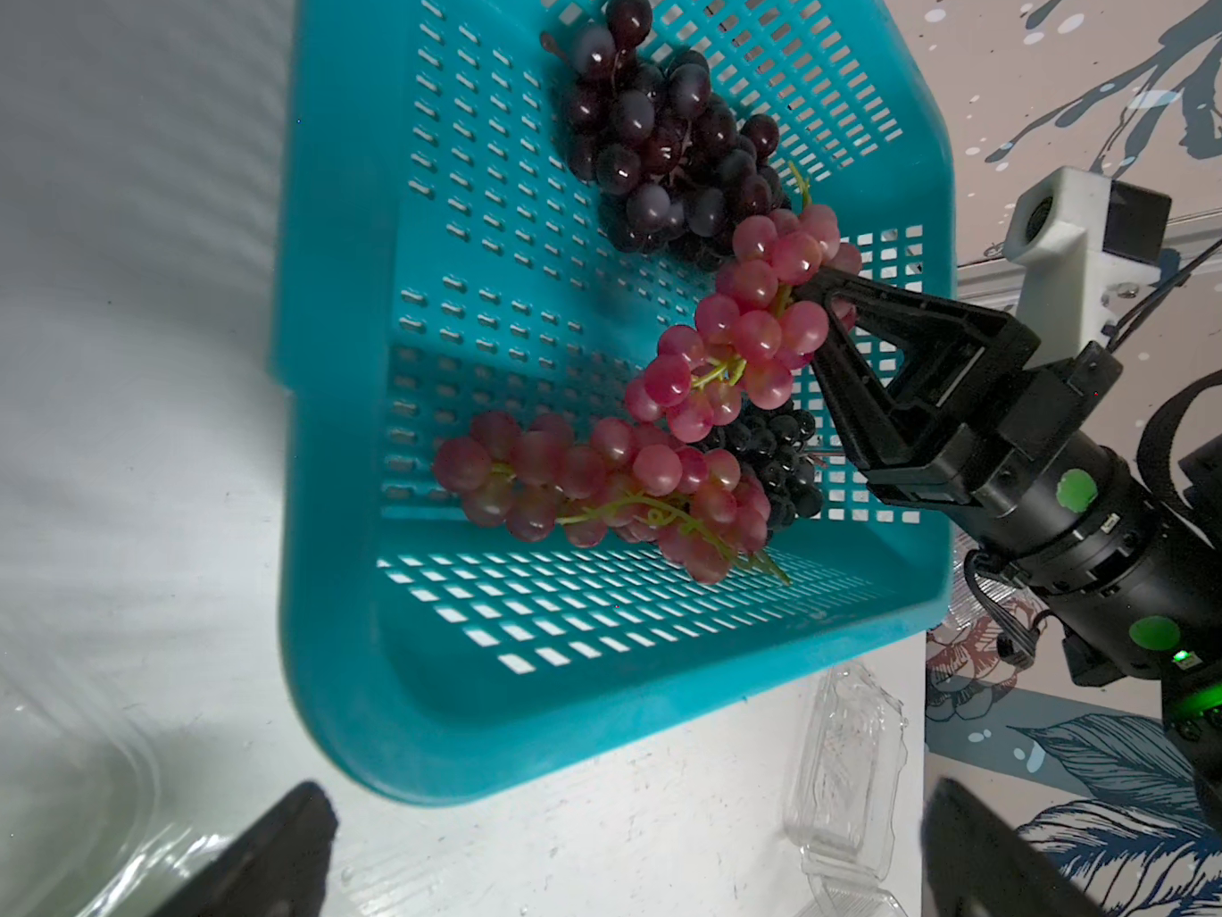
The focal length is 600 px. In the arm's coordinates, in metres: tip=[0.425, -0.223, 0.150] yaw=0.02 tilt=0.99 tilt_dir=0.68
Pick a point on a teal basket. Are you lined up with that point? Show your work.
Teal basket: at (480, 658)
Going straight down, the gripper lands at: (519, 763)
Gap right in the image ≈ 0.007 m (measured parallel to the ground, though from here the point appears left of the landing spot)
Gap up in the image ≈ 0.014 m
Image right, in the arm's axes = (cos(yaw), sin(yaw)) = (cos(0.02), sin(0.02)) = (1.000, 0.020)
Image up, in the arm's axes = (-sin(yaw), cos(yaw)) = (-0.020, 1.000)
Move = gap right × image right + gap up × image up = 0.007 × (1.000, 0.020) + 0.014 × (-0.020, 1.000) = (0.007, 0.014) m
Target = tip + move = (0.425, -0.223) + (0.007, 0.014) = (0.432, -0.209) m
Distance to move = √(0.007² + 0.014²) = 0.016 m
Lined up (within 0.02 m)? 0.016 < 0.02, so yes
